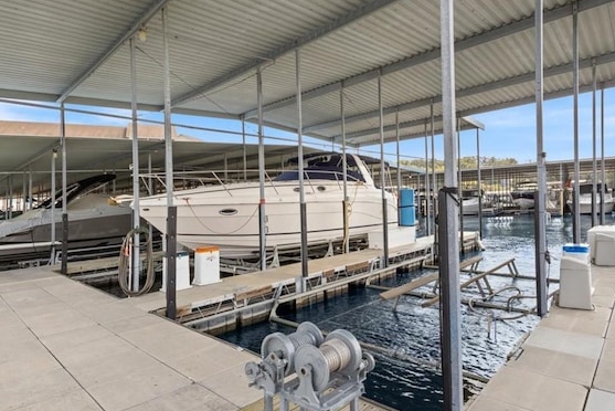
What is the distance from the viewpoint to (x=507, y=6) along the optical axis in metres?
5.34

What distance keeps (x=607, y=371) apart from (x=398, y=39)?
551 cm

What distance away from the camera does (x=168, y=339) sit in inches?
147

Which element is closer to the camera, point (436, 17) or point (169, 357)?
point (169, 357)

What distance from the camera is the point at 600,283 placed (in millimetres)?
5348

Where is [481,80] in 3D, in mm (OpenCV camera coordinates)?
(3887, -2785, 8352)

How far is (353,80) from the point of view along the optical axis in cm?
817

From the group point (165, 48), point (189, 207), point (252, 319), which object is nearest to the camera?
point (165, 48)

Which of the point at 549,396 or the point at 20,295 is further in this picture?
the point at 20,295

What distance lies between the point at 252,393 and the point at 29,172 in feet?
38.2

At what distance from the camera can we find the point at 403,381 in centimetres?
405

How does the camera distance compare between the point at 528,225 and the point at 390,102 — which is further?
the point at 528,225

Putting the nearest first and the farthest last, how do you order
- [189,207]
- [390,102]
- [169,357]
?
[169,357] < [189,207] < [390,102]

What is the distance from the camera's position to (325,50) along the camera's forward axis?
22.3 ft

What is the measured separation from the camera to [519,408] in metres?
2.24

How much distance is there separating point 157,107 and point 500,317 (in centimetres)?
851

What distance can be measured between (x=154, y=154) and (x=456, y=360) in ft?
36.9

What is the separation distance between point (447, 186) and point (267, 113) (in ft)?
28.9

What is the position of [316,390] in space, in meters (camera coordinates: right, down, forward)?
(0.04, 0.81, 1.63)

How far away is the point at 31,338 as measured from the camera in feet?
12.6

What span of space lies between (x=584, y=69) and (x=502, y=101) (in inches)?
108

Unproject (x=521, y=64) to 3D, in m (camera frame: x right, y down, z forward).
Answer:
(4.29, -2.81, 7.49)

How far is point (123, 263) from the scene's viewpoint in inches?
230
